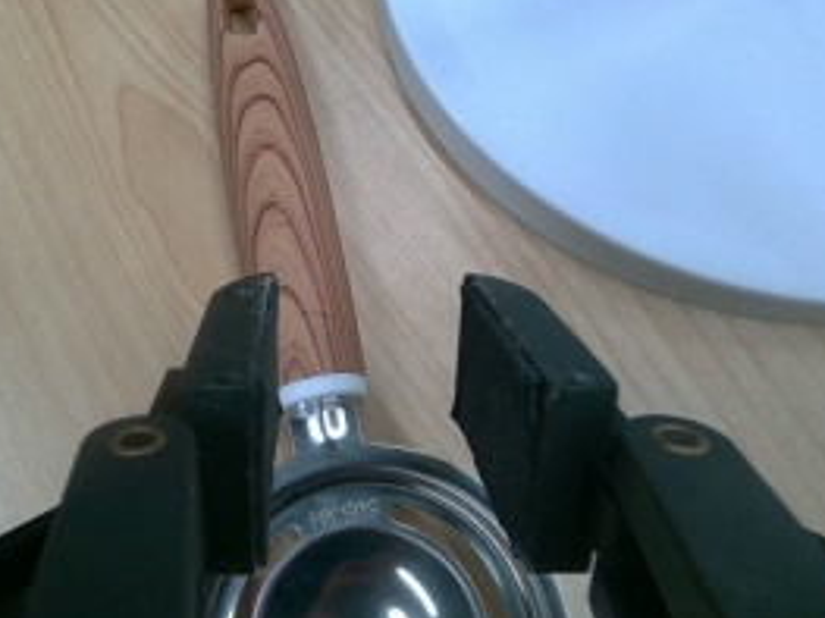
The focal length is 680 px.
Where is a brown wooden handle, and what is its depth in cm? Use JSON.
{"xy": [283, 218], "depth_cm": 14.5}
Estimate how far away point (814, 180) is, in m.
0.149
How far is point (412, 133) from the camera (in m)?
0.171
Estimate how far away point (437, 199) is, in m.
0.165
